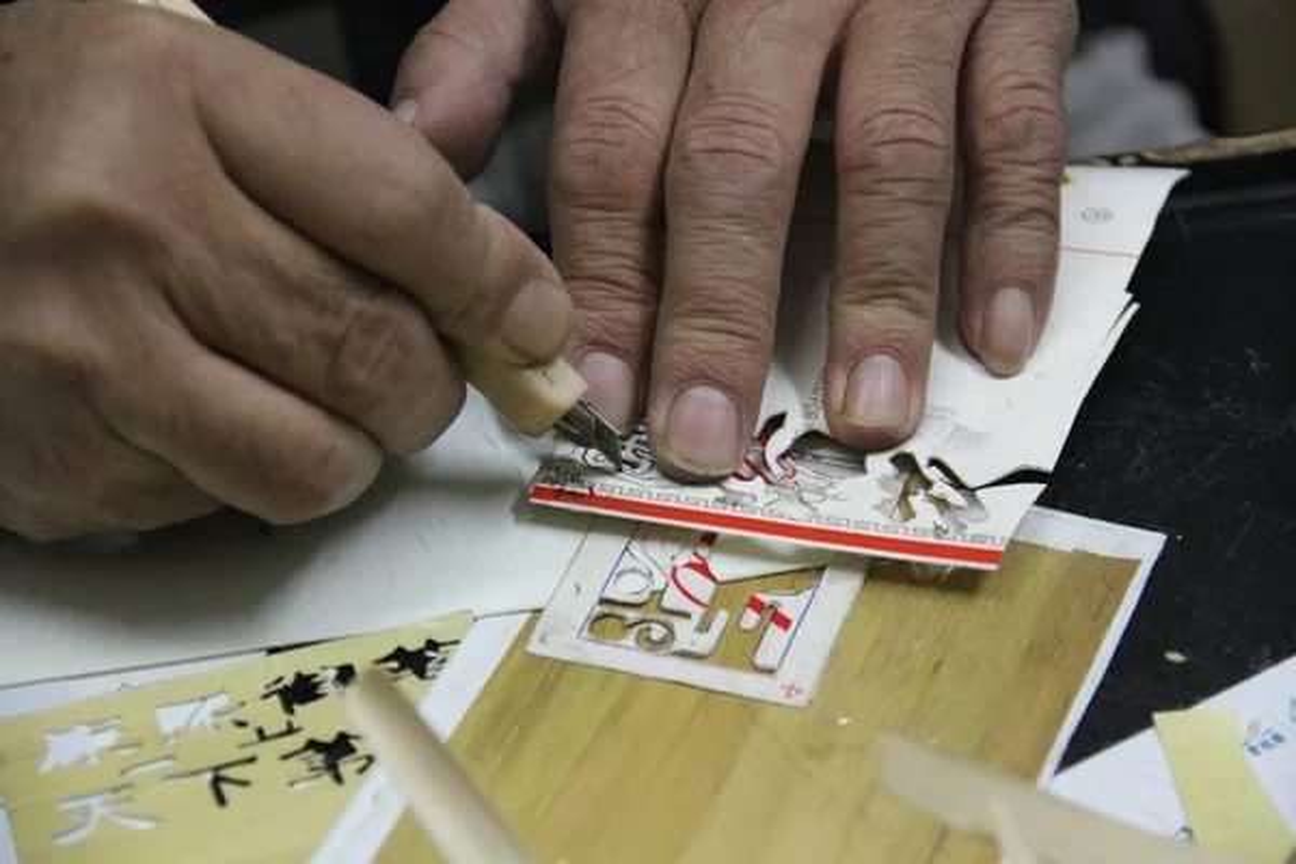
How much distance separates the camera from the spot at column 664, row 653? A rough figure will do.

It's about 0.34 metres away.

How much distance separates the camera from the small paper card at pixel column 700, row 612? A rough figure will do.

It's about 0.35 metres away.

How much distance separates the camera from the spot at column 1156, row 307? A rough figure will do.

It's about 0.41 metres away.

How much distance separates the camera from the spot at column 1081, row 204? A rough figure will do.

It's about 0.42 metres away.

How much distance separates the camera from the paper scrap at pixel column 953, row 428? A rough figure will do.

It's about 0.37 metres away.

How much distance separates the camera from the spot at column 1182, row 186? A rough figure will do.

It's about 0.43 metres away.

